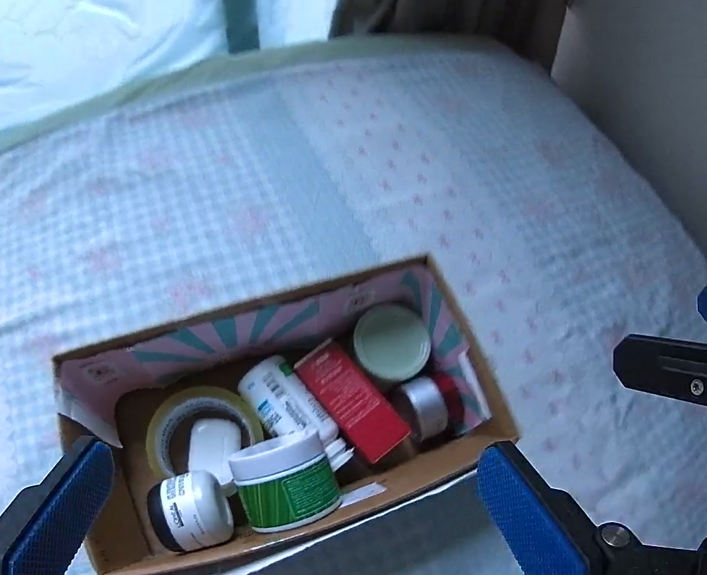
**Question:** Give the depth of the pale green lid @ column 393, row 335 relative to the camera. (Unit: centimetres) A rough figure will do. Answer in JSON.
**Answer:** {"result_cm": 37}

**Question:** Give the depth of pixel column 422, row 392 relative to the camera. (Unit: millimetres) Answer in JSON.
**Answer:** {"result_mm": 347}

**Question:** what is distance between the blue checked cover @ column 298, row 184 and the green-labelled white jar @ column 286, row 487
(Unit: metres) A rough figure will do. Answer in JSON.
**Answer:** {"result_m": 0.35}

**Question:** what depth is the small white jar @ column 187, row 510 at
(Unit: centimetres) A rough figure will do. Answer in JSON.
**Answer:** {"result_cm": 24}

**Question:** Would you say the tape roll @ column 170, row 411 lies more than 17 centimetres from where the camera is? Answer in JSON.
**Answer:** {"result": true}

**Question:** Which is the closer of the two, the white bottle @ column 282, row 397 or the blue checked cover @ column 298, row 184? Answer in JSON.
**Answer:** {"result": "white bottle"}

